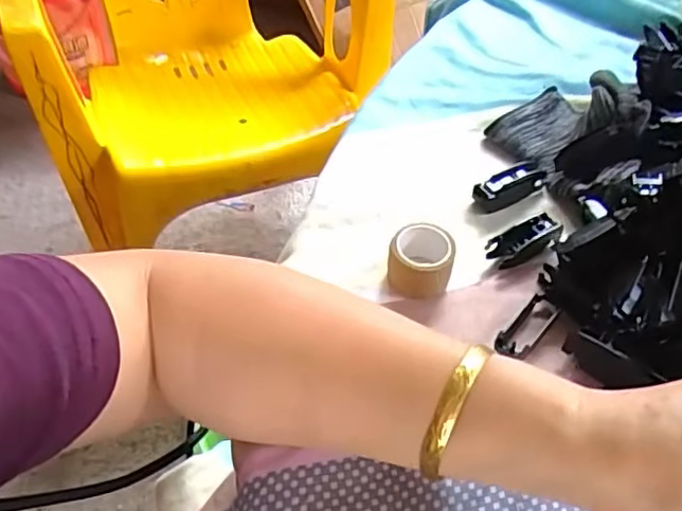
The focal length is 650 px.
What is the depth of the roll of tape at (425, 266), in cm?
35.2
